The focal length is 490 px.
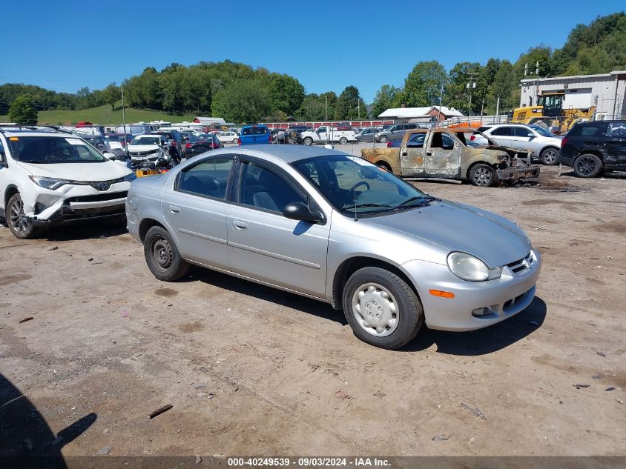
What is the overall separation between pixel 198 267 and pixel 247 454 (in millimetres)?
3900

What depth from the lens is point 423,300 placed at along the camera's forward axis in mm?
3860

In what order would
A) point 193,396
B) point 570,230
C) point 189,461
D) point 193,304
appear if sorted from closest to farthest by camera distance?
point 189,461, point 193,396, point 193,304, point 570,230

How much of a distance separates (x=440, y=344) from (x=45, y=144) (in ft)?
26.1

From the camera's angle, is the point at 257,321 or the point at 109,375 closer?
the point at 109,375

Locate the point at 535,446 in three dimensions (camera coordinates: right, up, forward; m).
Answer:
(1.34, -1.28, 2.96)

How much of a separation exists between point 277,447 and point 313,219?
2.00 metres

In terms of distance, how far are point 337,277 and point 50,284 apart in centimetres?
395

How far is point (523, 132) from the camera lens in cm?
1990

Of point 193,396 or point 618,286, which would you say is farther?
point 618,286

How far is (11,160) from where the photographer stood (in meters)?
8.43

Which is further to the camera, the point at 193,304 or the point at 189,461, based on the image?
the point at 193,304

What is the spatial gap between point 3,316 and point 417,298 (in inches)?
165

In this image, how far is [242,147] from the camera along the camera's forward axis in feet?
17.5

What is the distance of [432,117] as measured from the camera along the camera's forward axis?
202 ft

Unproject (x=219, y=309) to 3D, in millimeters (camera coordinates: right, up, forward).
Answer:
(-990, -790, 5187)

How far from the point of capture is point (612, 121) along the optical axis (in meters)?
15.1

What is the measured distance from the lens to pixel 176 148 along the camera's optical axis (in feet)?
59.3

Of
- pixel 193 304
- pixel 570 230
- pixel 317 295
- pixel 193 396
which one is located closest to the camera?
pixel 193 396

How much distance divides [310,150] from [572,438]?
141 inches

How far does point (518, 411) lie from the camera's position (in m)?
3.31

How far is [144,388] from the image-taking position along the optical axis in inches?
144

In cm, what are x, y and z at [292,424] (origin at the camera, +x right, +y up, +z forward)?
(-13, -124, 322)
